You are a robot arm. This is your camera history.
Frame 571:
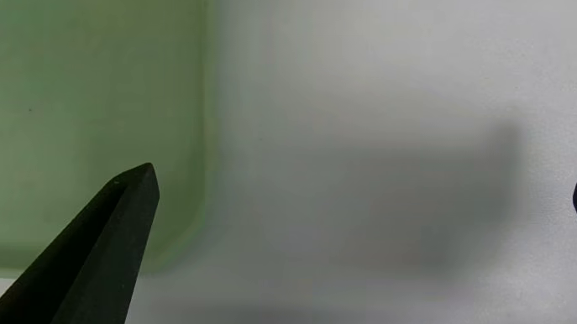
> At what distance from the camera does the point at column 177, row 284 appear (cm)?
17.1 cm or so.
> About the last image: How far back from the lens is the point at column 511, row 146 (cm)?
Estimated at 15.5 cm.
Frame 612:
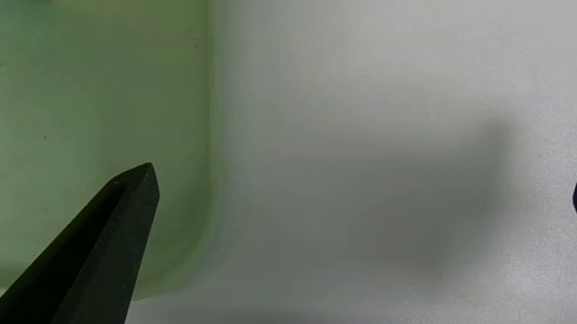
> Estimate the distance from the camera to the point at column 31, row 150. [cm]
18.1 cm.
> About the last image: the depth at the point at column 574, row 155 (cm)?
The point at column 574, row 155 sits about 15.9 cm away.
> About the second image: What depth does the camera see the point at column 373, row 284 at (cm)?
It's about 16.8 cm away.
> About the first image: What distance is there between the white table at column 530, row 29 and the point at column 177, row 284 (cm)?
approx 12.9 cm
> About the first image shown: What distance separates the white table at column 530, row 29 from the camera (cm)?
15.3 cm.
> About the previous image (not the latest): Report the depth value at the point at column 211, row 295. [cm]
About 16.9 cm.
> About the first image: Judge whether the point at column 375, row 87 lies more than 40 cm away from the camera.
no
